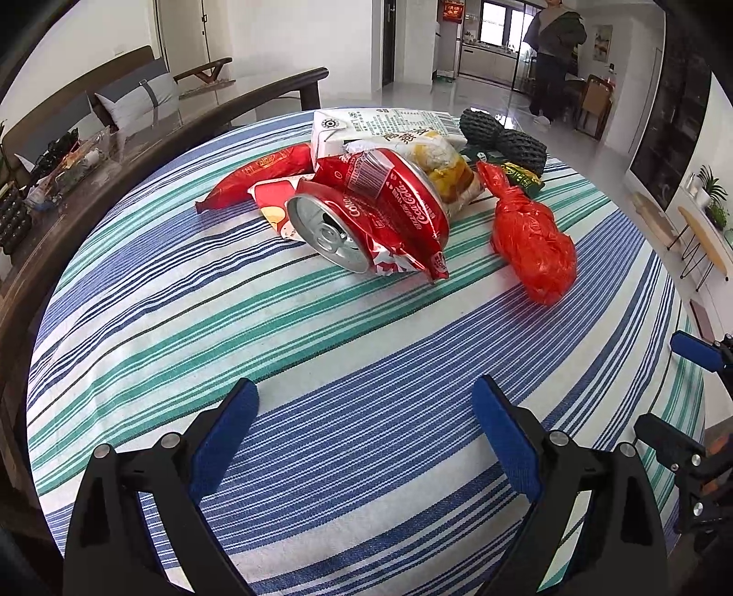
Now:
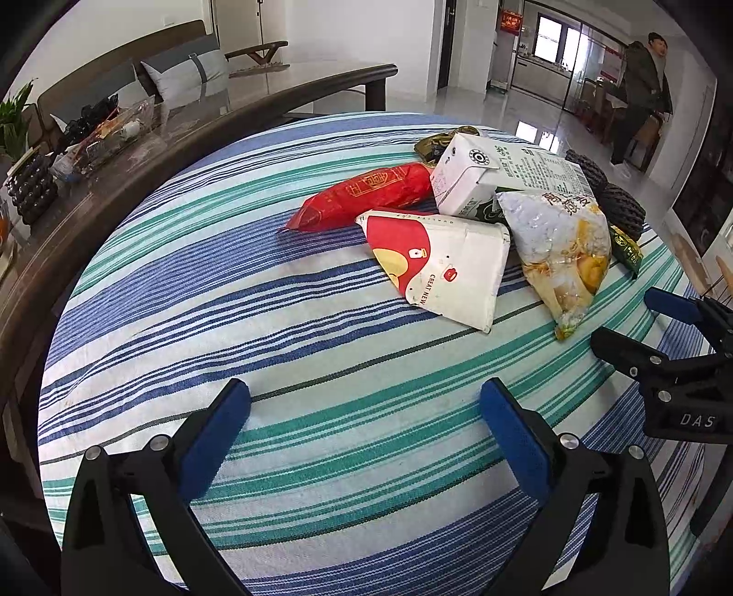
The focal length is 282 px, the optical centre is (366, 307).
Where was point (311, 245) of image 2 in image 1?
[221, 216]
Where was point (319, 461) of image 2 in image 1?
[208, 348]
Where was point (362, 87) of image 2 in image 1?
[296, 93]
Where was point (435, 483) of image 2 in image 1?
[289, 358]
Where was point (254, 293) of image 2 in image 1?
[178, 252]
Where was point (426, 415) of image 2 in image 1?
[285, 308]
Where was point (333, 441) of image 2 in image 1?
[218, 333]
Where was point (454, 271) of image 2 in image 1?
hidden
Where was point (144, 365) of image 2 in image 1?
[106, 317]
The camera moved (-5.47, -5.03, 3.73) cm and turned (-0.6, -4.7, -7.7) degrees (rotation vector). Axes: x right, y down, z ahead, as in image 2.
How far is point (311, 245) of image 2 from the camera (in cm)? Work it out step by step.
In image 1: (221, 216)
Lens distortion: too large to triangulate
Depth by eye ≈ 16.5 cm
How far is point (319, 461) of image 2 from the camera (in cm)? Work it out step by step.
In image 1: (208, 348)
Lens distortion: too large to triangulate
Depth by eye ≈ 9.7 cm
